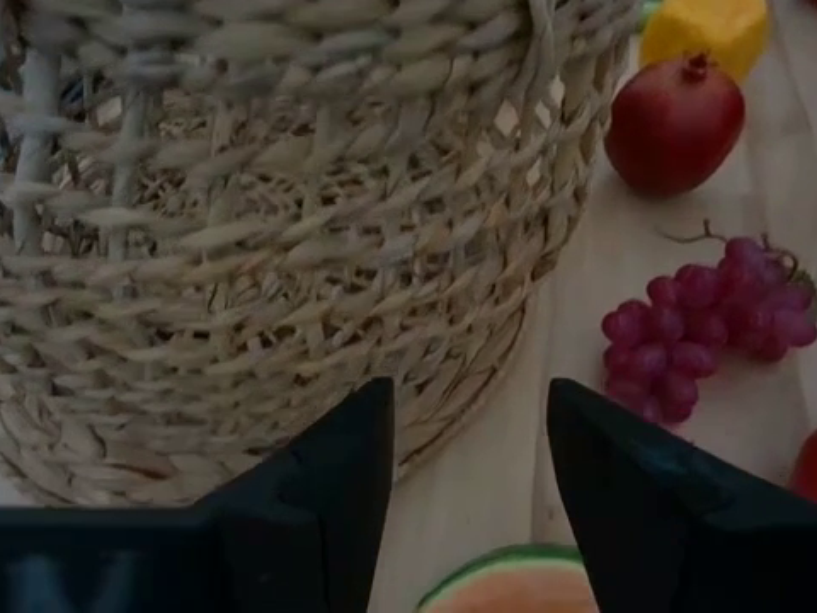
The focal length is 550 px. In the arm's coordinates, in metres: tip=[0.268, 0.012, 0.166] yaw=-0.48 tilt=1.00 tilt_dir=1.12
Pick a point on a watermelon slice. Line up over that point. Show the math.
Watermelon slice: pixel (525, 579)
Going straight down, the gripper lands at: (471, 572)
Gap right in the image ~ 0.022 m
Gap up in the image ~ -0.005 m
Image right, in the arm's axes = (cos(yaw), sin(yaw)) = (cos(-0.48), sin(-0.48)) = (0.887, -0.462)
Image up, in the arm's axes = (-sin(yaw), cos(yaw)) = (0.462, 0.887)
Move = gap right * image right + gap up * image up = 0.022 * (0.887, -0.462) + (-0.005) * (0.462, 0.887) = (0.017, -0.015) m
New position = tip + move = (0.268, 0.012) + (0.017, -0.015) = (0.285, -0.003) m
Length of the move = sqrt(0.017**2 + (-0.015)**2) = 0.023 m
Already lined up (within 0.02 m)? 0.023 >= 0.02, so no
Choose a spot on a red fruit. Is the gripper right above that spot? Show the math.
Red fruit: pixel (676, 108)
Going straight down, the gripper lands at: (471, 572)
Gap right in the image ~ 0.132 m
Gap up in the image ~ 0.240 m
Image right, in the arm's axes = (cos(yaw), sin(yaw)) = (cos(-0.48), sin(-0.48)) = (0.887, -0.462)
Image up, in the arm's axes = (-sin(yaw), cos(yaw)) = (0.462, 0.887)
Move = gap right * image right + gap up * image up = 0.132 * (0.887, -0.462) + 0.240 * (0.462, 0.887) = (0.228, 0.152) m
New position = tip + move = (0.268, 0.012) + (0.228, 0.152) = (0.496, 0.164) m
Length of the move = sqrt(0.228**2 + 0.152**2) = 0.274 m
Lined up (within 0.02 m)? 0.274 >= 0.02, so no
